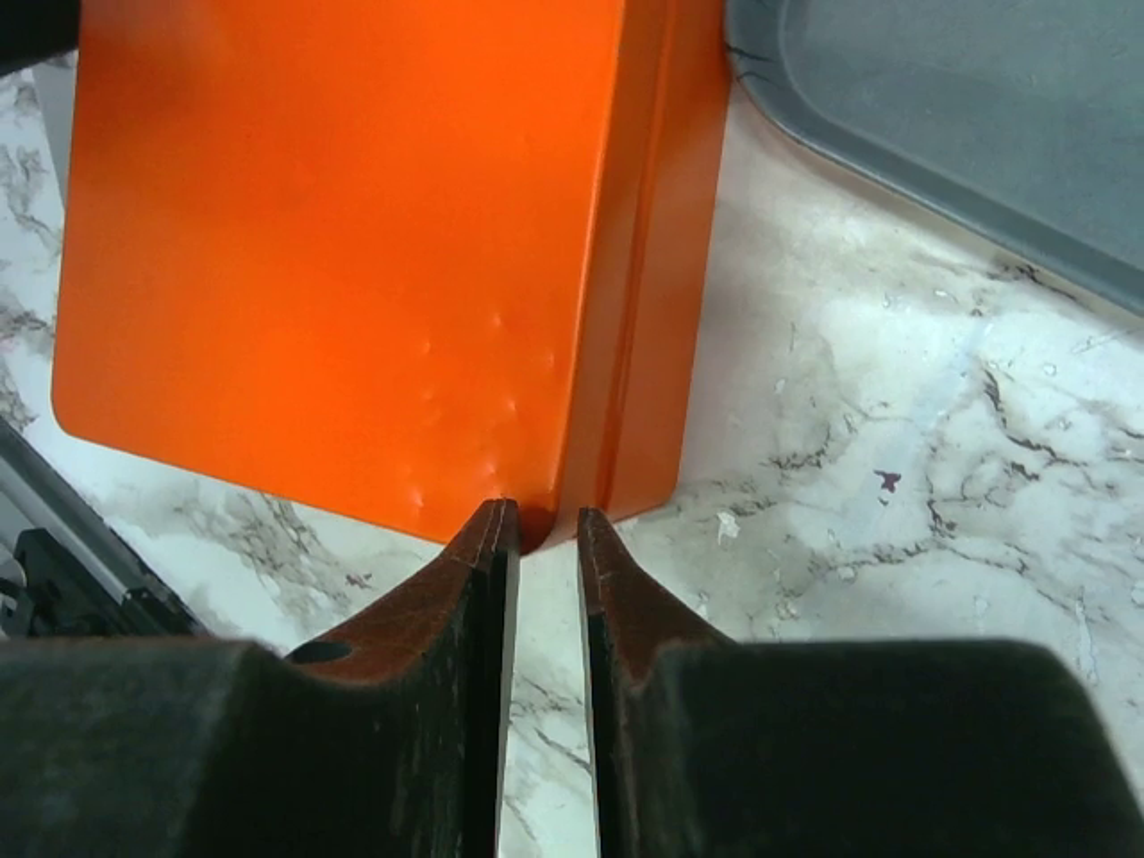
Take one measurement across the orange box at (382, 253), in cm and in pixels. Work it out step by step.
True size ≈ 20.3 cm
Edge pixels: (67, 229), (703, 279)
Apparent size = sqrt((703 - 67)^2 + (279 - 229)^2) = 638 px
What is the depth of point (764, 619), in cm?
20.4
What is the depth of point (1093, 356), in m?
0.16
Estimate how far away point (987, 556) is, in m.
0.18
